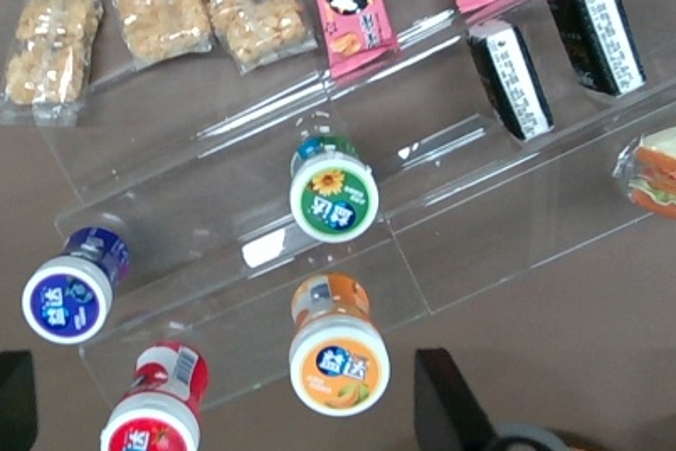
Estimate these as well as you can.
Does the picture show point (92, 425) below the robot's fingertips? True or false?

True

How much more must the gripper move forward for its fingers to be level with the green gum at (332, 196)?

24.9 centimetres

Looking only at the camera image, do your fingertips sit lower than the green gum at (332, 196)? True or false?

True

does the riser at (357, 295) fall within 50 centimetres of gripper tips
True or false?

True

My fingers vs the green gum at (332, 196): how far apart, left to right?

Right by 4.6 centimetres

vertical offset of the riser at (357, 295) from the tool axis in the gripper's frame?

Down by 8.3 centimetres

